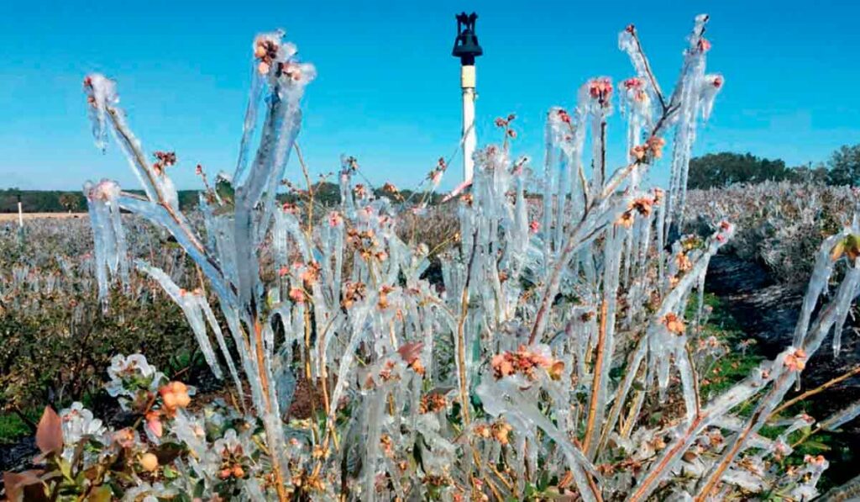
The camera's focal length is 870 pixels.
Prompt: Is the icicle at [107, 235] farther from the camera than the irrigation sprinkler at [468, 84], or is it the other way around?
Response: irrigation sprinkler

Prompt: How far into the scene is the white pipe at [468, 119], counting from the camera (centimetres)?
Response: 224

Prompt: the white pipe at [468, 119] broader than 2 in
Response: No.

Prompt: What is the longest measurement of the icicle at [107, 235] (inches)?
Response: 4

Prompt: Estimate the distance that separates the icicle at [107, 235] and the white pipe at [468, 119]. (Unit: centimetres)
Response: 166

